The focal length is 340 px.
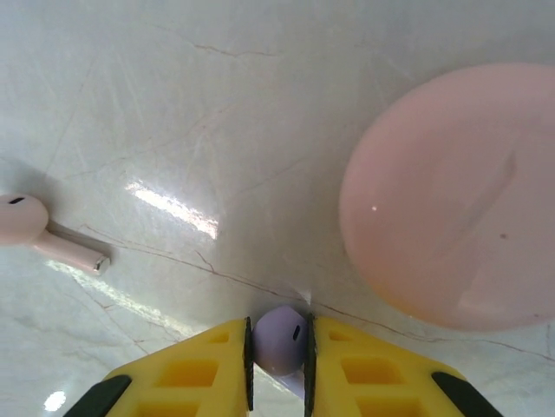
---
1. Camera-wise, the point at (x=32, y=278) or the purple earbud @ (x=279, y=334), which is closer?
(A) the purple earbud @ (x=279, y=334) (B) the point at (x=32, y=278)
A
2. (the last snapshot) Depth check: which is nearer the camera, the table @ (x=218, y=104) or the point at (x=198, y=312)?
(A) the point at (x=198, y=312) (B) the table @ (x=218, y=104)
B
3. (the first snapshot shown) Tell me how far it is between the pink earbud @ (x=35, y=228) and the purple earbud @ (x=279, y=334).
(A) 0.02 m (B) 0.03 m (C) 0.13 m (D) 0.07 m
D
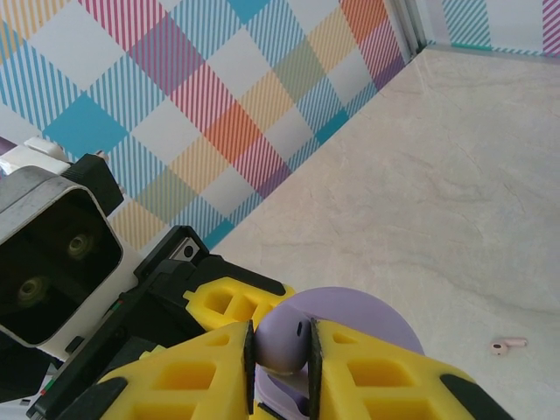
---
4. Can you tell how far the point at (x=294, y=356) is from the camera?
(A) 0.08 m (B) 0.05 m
A
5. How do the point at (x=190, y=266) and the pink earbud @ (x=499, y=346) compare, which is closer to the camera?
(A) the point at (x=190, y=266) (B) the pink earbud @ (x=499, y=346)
A
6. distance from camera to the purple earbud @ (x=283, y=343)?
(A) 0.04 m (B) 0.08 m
B
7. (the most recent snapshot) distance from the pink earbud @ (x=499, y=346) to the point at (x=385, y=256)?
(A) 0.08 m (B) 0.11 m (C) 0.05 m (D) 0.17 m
D
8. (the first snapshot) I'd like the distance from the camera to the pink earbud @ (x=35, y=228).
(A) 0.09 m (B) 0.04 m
A
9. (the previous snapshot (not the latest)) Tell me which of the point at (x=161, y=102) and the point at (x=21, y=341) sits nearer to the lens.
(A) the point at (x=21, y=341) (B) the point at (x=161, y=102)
B
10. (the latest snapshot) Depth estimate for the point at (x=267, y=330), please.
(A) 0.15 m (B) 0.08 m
B
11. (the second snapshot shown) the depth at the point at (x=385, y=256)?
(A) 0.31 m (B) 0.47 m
B
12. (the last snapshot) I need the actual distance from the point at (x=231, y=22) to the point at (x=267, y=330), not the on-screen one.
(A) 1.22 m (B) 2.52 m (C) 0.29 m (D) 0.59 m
D
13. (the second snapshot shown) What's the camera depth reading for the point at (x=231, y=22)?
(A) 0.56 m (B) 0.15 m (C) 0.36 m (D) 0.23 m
A
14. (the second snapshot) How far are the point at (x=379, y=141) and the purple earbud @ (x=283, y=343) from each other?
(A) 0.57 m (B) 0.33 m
A
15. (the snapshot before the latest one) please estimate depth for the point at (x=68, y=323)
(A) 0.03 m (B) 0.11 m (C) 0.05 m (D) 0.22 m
B
